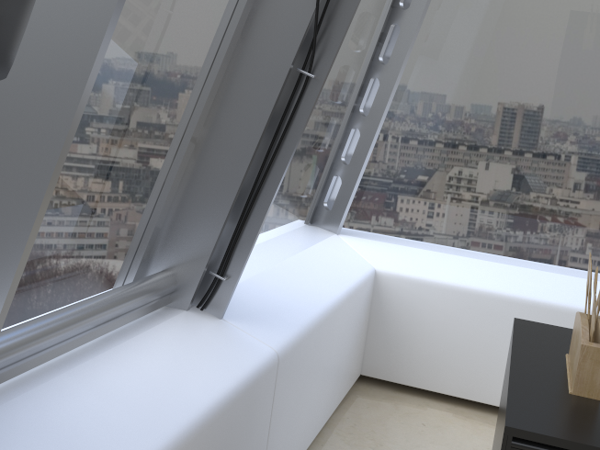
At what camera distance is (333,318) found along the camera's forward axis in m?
3.44

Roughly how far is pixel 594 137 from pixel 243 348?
8.22ft

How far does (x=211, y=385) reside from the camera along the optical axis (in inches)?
88.3

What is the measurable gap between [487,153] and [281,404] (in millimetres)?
2177

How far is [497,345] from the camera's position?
416 centimetres

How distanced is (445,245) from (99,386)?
305cm

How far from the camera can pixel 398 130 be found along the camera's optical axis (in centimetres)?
453

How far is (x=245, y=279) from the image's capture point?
3.20 meters

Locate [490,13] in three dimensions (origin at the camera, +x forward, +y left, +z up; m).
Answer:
(4.14, -0.97, 1.08)

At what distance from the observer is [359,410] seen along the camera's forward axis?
159 inches

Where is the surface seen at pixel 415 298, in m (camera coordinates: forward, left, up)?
(4.25, -0.60, -0.38)

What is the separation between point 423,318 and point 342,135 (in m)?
1.10

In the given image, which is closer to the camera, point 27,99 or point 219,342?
point 27,99

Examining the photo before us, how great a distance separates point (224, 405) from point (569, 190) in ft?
9.12

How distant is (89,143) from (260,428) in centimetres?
111

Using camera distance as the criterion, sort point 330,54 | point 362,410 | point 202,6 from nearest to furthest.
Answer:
1. point 202,6
2. point 330,54
3. point 362,410

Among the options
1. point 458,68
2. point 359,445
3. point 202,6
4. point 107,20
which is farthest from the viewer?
point 458,68

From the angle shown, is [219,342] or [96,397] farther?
[219,342]

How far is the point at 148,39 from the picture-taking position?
202cm

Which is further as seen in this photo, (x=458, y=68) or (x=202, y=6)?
(x=458, y=68)

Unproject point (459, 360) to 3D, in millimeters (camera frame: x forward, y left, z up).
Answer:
(4221, -818, -693)

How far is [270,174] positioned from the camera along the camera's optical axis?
2.60 metres

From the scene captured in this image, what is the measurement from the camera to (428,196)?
4.62 metres
